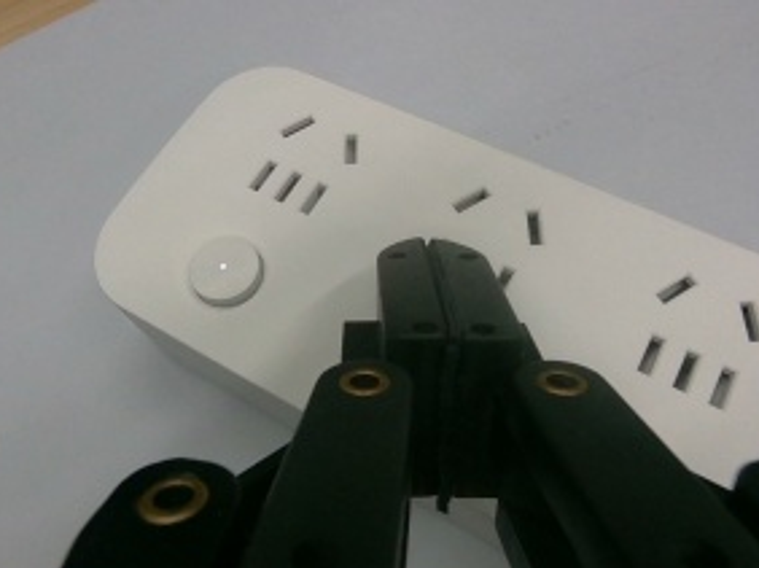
Compared to 30 mm, is the round button wider?
[A] No
[B] Yes
A
Let me know the depth of the round button.
[A] 73 mm
[B] 119 mm
[C] 45 mm
B
